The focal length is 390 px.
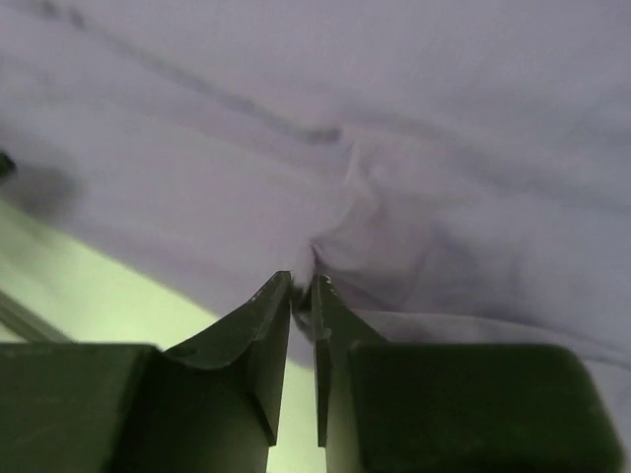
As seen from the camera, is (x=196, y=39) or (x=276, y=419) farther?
(x=196, y=39)

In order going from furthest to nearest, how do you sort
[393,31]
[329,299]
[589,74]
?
[393,31] > [589,74] > [329,299]

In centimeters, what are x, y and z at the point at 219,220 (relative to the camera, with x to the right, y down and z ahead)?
(-5.8, -1.3, 23.2)

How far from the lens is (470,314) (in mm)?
188

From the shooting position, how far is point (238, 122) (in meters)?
0.21

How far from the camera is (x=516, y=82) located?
16.2 centimetres

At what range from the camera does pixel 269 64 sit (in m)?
0.20

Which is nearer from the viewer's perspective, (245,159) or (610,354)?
(610,354)

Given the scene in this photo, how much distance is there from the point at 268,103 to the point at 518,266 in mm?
148

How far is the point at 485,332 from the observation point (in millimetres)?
183

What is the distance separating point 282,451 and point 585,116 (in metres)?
0.25

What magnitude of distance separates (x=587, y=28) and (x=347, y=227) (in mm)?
128

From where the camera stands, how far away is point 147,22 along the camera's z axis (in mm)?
225

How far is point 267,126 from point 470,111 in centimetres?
10.1

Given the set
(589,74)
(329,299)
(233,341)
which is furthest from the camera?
(589,74)

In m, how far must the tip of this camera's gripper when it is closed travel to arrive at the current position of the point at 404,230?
0.07

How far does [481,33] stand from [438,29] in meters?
0.02

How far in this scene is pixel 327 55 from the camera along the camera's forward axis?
190mm

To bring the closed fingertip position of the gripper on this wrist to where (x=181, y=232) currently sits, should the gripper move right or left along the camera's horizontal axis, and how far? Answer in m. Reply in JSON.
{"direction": "left", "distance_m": 0.079}

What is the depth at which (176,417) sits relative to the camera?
0.04 metres

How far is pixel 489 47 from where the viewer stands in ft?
0.54

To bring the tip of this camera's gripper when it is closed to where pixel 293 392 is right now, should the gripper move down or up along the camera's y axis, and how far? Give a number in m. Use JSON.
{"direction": "down", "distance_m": 0.076}

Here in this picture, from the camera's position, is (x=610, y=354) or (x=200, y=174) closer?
(x=610, y=354)

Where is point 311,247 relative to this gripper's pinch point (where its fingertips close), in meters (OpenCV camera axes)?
(0.004, -0.014, 0.060)

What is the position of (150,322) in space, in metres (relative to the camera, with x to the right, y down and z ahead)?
(-0.117, 0.057, 0.272)

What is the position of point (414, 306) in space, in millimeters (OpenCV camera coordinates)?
(50, 33, 197)

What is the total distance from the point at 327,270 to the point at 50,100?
0.23m
